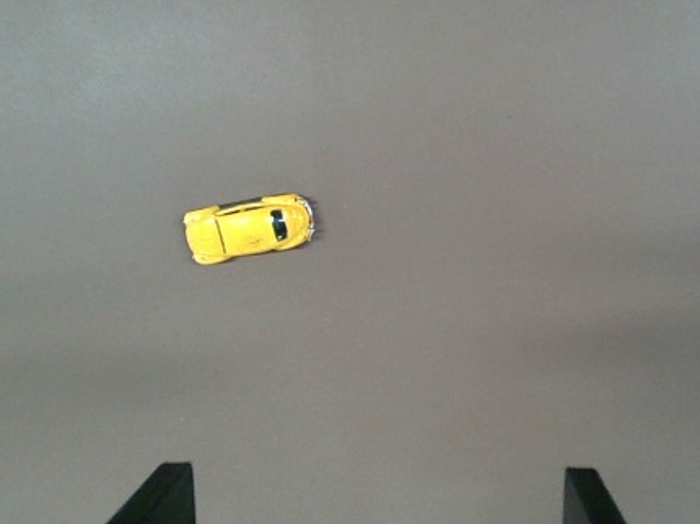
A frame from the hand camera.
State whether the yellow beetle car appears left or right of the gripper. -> Left
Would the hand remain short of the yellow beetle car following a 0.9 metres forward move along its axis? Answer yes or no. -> No
